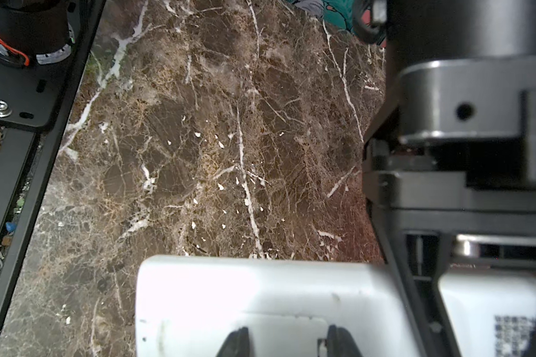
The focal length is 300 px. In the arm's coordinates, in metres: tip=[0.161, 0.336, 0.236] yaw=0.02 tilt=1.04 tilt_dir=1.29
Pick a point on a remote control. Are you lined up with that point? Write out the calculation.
Remote control: pixel (208, 296)
Spot straight below the gripper: (278, 346)
Error right in the image: about -0.022 m
Error up in the image: about 0.014 m
Image right, in the arm's axes = (cos(yaw), sin(yaw)) = (cos(0.02), sin(0.02)) = (1.000, 0.020)
Image up, in the arm's axes = (-sin(yaw), cos(yaw)) = (-0.020, 1.000)
Move = error right * image right + error up * image up = -0.022 * (1.000, 0.020) + 0.014 * (-0.020, 1.000) = (-0.022, 0.014) m
Goal = tip + move = (0.161, 0.336) + (-0.022, 0.014) = (0.139, 0.350) m
Length of the move = sqrt((-0.022)^2 + 0.014^2) = 0.026 m
Lined up (within 0.02 m)? 0.026 >= 0.02, so no
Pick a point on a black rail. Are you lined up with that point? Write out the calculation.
Black rail: pixel (3, 159)
Spot straight below the gripper: (278, 346)
Error right in the image: about -0.170 m
Error up in the image: about 0.142 m
Image right, in the arm's axes = (cos(yaw), sin(yaw)) = (cos(0.02), sin(0.02)) = (1.000, 0.020)
Image up, in the arm's axes = (-sin(yaw), cos(yaw)) = (-0.020, 1.000)
Move = error right * image right + error up * image up = -0.170 * (1.000, 0.020) + 0.142 * (-0.020, 1.000) = (-0.173, 0.139) m
Goal = tip + move = (0.161, 0.336) + (-0.173, 0.139) = (-0.012, 0.475) m
Length of the move = sqrt((-0.173)^2 + 0.139^2) = 0.222 m
Lined up (within 0.02 m)? 0.222 >= 0.02, so no
